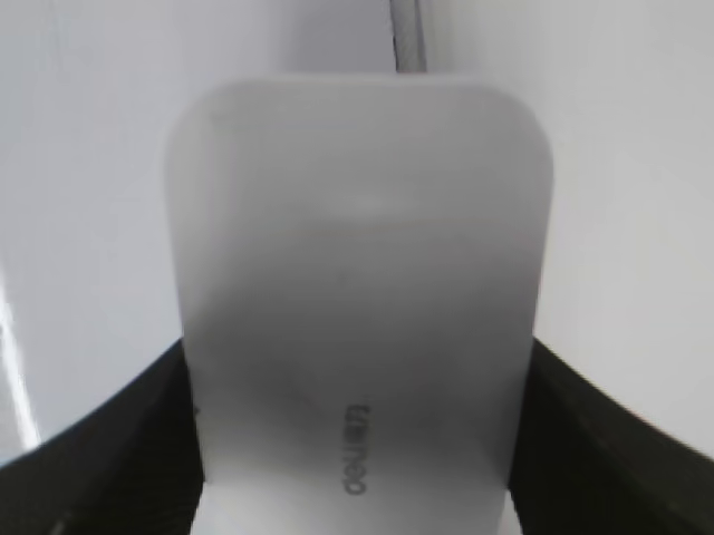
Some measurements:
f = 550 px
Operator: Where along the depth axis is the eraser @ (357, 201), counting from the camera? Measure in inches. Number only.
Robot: 3.5
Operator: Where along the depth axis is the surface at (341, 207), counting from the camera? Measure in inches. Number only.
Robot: 3.5
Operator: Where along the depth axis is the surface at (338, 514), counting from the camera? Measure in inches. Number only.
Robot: 4.3
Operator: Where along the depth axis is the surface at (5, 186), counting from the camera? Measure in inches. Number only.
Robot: 10.1
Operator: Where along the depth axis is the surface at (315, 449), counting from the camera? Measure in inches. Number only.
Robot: 4.1
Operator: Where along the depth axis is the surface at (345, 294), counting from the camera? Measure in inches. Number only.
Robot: 3.6
